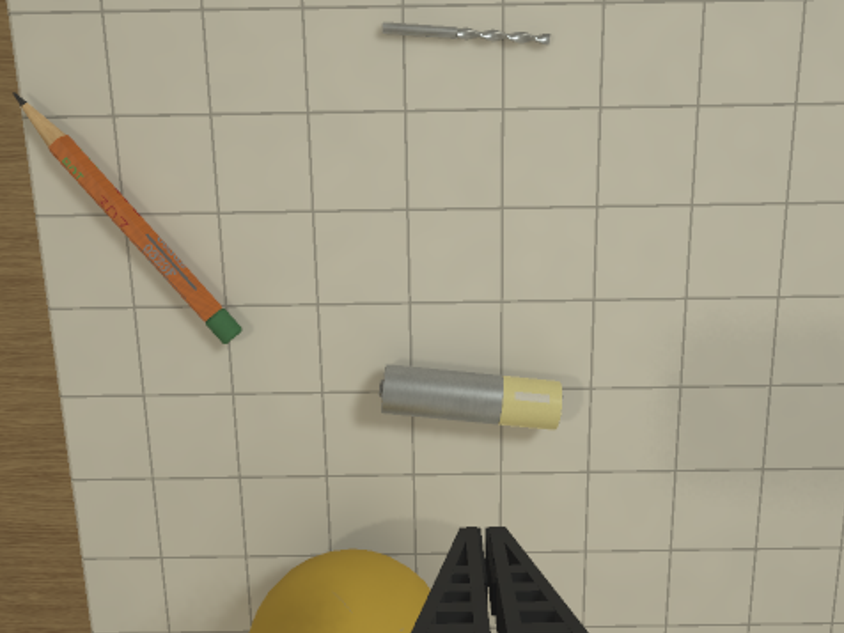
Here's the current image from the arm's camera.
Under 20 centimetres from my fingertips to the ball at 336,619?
Yes.
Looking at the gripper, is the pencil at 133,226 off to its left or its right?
Left.
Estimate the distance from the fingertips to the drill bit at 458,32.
~17.3 centimetres.
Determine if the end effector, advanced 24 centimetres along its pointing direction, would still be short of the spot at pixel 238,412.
No.
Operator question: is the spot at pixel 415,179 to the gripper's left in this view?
Yes.
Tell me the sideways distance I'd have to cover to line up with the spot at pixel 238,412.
Left: 8.6 centimetres.
